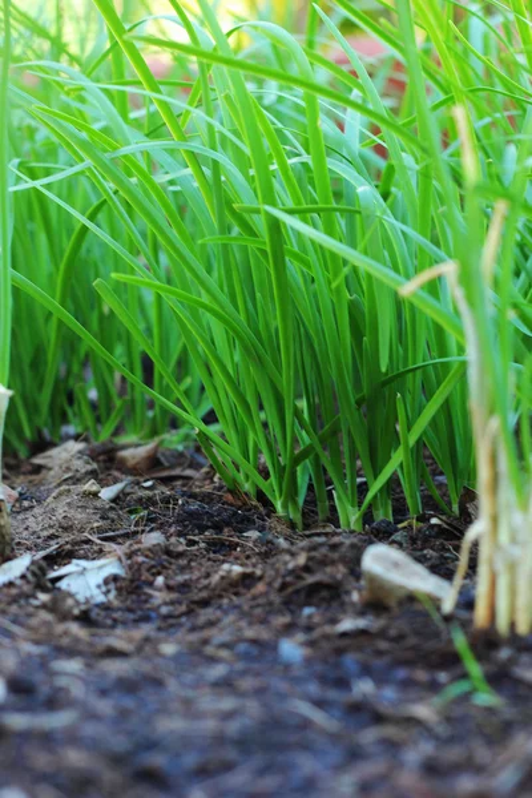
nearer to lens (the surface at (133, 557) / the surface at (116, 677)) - The surface at (116, 677).
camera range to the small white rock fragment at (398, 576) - 0.594 m.
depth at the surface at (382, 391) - 0.772 m.
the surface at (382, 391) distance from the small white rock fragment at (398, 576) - 0.197 m.
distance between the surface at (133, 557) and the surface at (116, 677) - 0.149 m.
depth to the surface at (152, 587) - 0.675 m.
